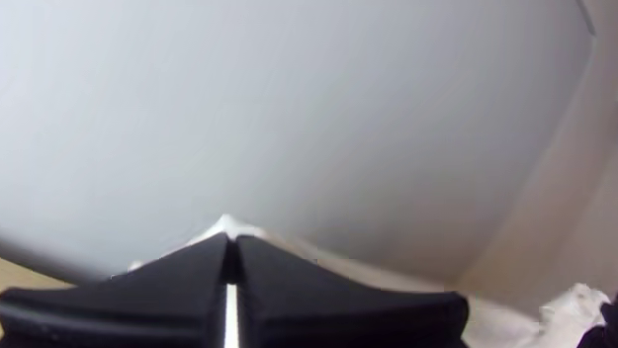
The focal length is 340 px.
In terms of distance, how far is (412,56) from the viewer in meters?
0.644

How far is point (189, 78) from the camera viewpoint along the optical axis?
1.703 ft

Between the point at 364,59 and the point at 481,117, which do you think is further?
the point at 481,117

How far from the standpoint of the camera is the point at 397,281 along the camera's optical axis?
99.0cm

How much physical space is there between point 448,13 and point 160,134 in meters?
0.630

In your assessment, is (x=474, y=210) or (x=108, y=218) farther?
(x=474, y=210)

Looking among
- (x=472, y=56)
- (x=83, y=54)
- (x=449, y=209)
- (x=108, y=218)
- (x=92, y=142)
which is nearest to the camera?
(x=83, y=54)

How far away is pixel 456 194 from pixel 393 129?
0.335 meters

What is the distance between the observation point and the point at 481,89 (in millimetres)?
752

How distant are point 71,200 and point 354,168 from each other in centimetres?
57.8

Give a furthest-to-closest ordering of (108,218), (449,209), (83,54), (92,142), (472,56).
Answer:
(449,209), (472,56), (108,218), (92,142), (83,54)

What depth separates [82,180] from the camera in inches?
20.85

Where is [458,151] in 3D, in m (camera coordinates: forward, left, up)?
(0.816, -0.387, 0.050)

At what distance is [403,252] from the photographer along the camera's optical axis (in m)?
0.927

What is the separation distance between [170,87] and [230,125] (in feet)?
0.410

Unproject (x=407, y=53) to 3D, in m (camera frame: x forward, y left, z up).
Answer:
(0.638, -0.208, 0.233)

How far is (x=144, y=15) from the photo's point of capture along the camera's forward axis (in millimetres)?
447

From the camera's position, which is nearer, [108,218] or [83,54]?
[83,54]

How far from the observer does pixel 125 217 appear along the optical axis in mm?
593

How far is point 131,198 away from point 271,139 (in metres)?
0.290

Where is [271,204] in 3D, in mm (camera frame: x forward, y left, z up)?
(689, 75, -61)

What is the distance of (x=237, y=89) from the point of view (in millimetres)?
556

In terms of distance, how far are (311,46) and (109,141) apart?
395 mm
